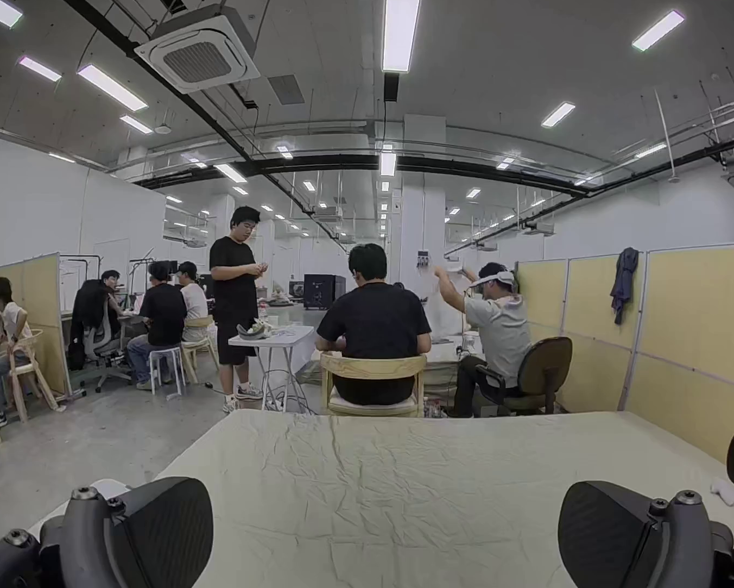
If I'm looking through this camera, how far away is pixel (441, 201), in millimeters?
Estimated at 6961 millimeters.

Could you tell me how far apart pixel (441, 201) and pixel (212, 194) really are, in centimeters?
About 604.9 centimeters.

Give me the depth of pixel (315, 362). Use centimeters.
Roughly 222.1 centimeters from the viewpoint.

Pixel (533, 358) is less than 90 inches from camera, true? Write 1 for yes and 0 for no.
1

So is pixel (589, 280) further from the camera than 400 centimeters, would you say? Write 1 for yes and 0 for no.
0

